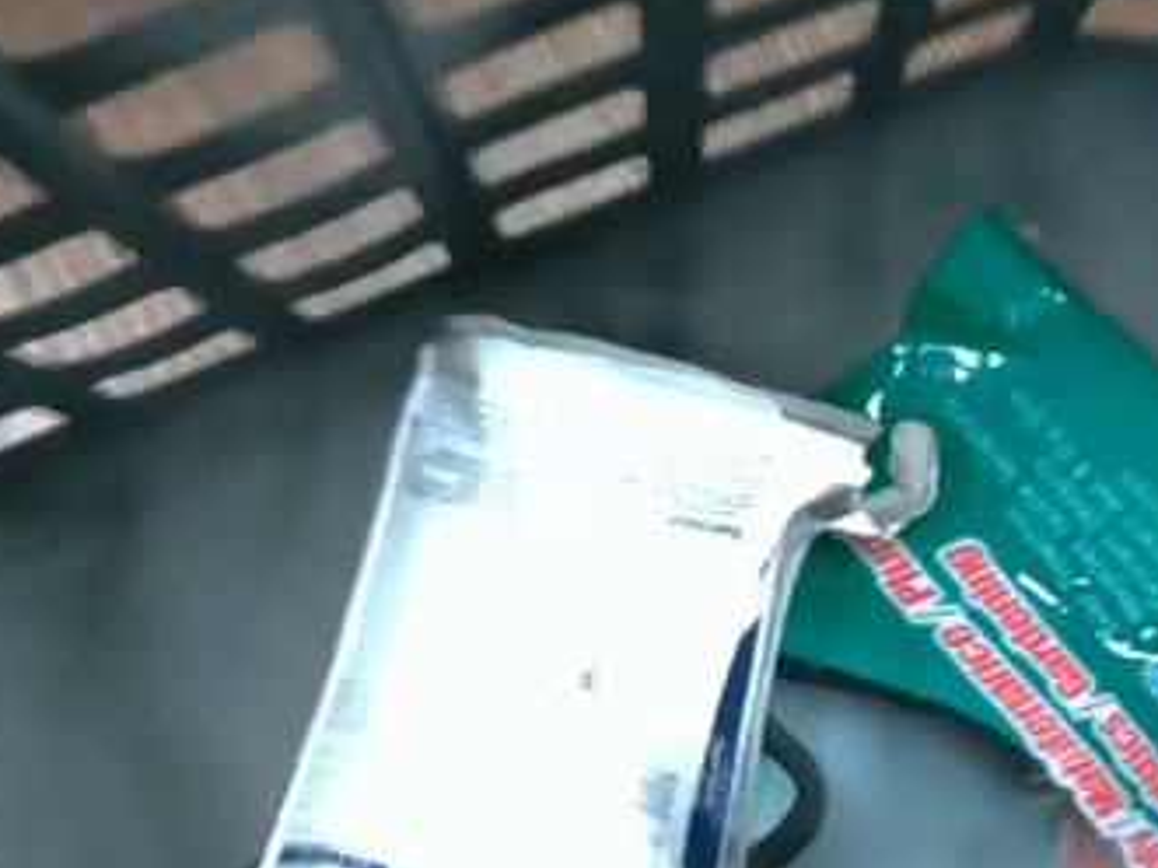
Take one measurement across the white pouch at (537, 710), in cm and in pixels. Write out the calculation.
True size ≈ 7.2 cm
Edge pixels: (340, 641), (750, 785)
Apparent size = sqrt((750 - 340)^2 + (785 - 641)^2) = 435 px
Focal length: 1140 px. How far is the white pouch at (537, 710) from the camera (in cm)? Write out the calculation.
Distance from the camera = focal length * true size / apparent size = 1140 * 7.2 / 435 = 18.9 cm
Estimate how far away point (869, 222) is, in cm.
21.0
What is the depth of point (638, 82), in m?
0.156
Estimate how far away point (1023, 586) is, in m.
0.191
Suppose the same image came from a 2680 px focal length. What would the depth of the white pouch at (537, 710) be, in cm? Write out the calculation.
Distance from the camera = focal length * true size / apparent size = 2680 * 7.2 / 435 = 44.4 cm
